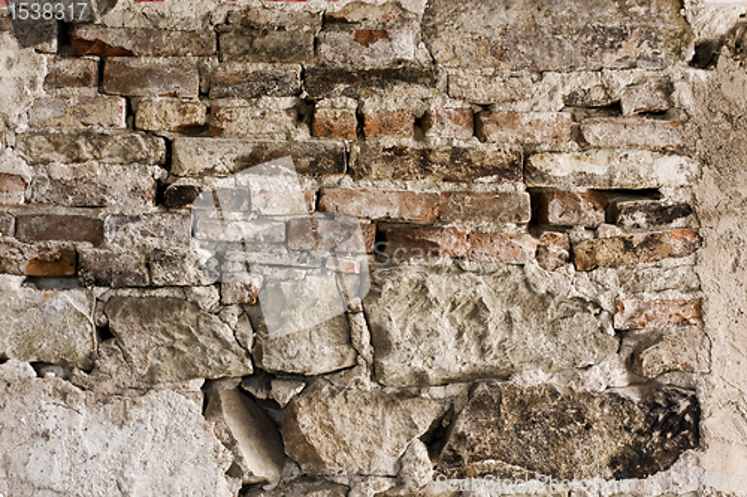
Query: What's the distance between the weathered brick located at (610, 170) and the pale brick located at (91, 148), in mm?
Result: 1144 mm
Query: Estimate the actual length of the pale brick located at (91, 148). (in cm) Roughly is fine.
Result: 32 cm
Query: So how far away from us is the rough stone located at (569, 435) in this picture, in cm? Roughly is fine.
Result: 130 cm
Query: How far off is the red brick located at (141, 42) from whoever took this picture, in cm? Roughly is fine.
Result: 129 cm
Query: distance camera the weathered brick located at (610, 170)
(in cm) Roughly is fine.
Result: 133 cm
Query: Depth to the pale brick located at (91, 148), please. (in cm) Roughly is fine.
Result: 128 cm
